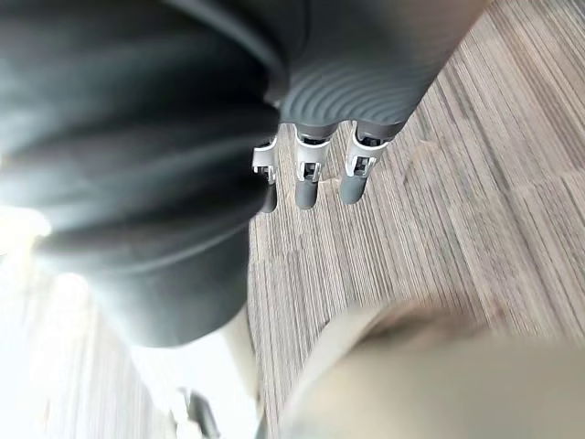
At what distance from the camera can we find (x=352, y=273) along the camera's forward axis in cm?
55.3

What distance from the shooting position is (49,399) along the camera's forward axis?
2.972ft

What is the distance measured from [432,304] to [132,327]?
0.516m

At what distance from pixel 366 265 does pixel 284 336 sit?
0.747 ft

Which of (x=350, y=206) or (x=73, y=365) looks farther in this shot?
(x=73, y=365)

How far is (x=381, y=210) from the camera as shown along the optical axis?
0.557 metres

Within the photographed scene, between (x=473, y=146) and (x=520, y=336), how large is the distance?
0.329 metres

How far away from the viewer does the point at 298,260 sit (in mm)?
616

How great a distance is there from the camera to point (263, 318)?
2.036 feet

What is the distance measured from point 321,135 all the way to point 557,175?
1.746 feet

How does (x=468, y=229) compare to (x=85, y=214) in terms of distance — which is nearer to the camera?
(x=85, y=214)

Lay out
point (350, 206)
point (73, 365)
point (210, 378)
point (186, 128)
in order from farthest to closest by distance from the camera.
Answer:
point (73, 365), point (350, 206), point (210, 378), point (186, 128)

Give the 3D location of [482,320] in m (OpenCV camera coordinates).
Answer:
(0.314, 0.144, 0.440)

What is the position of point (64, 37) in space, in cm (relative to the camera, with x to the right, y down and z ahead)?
(-3.0, -2.6, 3.7)

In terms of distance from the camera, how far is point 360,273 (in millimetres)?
545

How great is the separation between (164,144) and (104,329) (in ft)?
3.408

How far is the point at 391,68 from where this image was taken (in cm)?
6.9

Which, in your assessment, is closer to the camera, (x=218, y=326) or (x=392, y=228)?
(x=218, y=326)

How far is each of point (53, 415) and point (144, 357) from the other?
48.01 inches

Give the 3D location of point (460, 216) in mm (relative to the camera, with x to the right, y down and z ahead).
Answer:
(311, -25, 492)

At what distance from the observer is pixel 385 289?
0.517 metres

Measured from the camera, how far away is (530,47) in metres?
0.512

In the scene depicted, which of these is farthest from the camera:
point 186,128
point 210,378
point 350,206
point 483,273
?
point 350,206
